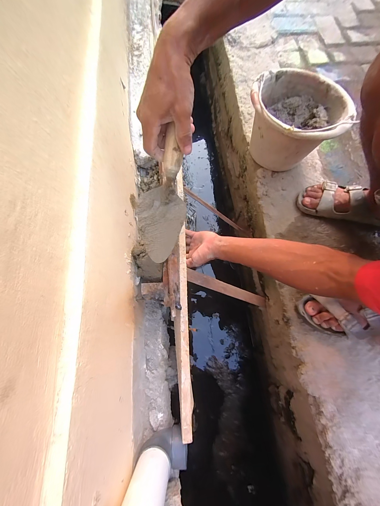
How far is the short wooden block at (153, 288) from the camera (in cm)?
41.8
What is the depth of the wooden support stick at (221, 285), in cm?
54.3
